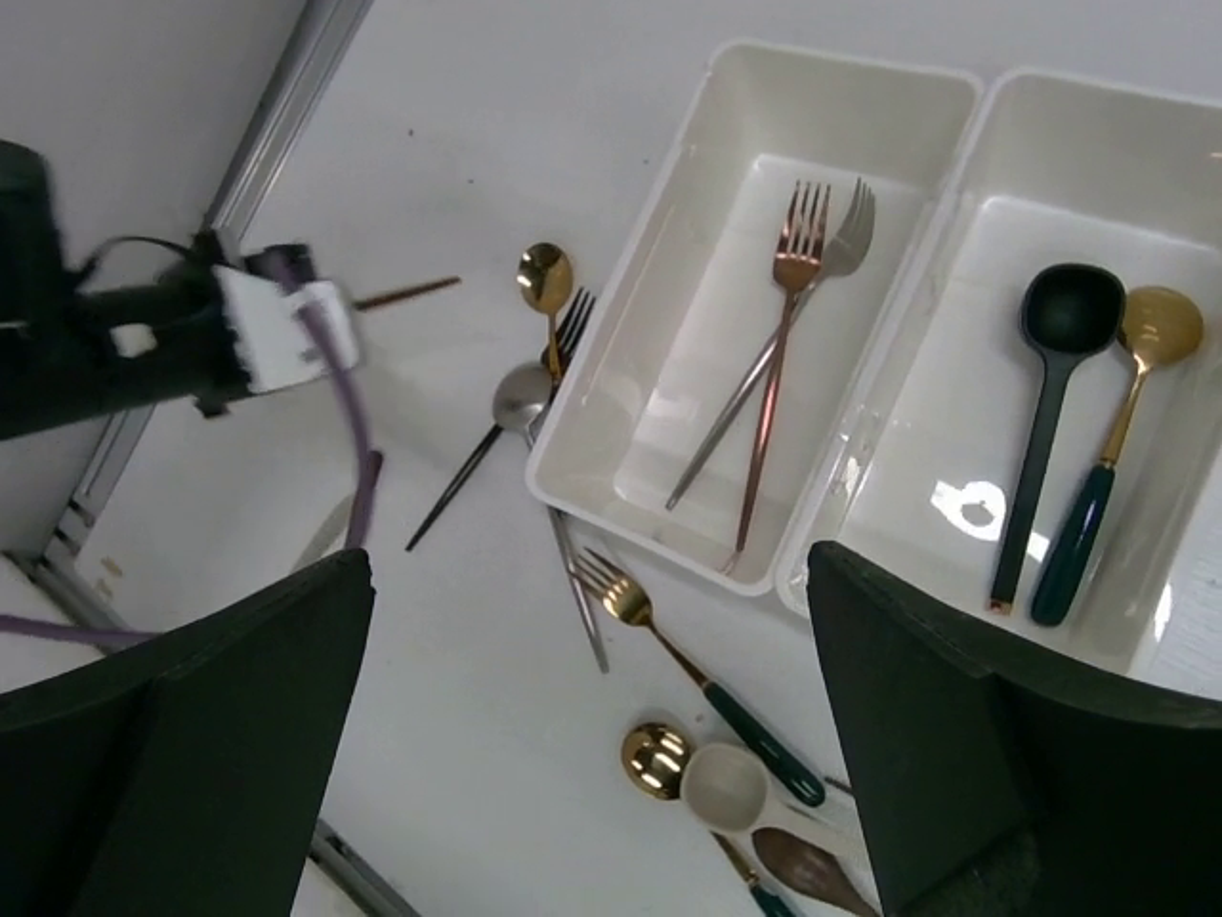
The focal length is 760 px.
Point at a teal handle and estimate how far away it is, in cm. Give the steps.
Position in the image: (1066, 558)
Edges: (1042, 623), (1104, 466)
Size in the image = sqrt((1104 - 1042)^2 + (623 - 466)^2) = 169 px
Physical size: about 8.2 cm
Depth = focal length * physical size / size in the image = 760 * 8.2 / 169 = 36.9 cm
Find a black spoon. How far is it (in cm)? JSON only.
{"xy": [1075, 300], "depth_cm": 36.8}
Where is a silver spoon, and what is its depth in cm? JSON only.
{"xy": [524, 392], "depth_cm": 50.0}
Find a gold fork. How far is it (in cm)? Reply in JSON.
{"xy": [799, 247], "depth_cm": 44.6}
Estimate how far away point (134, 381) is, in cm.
33.9
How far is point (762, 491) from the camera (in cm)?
43.7
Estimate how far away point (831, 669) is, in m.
0.132
